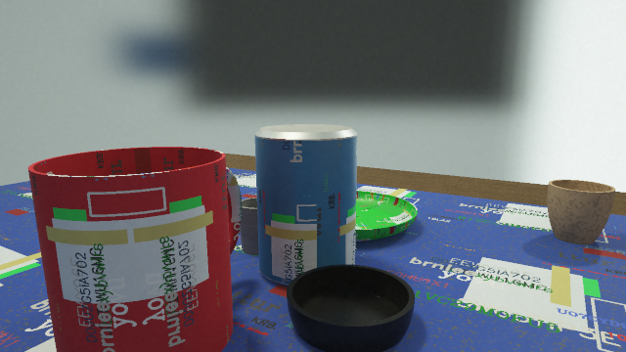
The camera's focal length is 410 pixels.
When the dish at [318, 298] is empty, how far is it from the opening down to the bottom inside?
0.6 inches
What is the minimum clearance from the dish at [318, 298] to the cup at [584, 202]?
7.8 inches
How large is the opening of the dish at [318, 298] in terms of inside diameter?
2.7 inches
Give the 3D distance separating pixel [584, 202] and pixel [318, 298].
9.9 inches
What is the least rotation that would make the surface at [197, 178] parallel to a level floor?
90°
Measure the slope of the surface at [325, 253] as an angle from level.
90°
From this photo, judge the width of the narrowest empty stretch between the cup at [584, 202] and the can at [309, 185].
7.6 inches
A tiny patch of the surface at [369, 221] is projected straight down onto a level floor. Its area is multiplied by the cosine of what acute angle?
0°
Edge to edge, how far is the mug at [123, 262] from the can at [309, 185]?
0.5 inches
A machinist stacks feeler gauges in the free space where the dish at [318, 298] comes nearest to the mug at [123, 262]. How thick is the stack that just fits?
1.2 inches
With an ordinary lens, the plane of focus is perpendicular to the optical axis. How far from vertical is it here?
12°
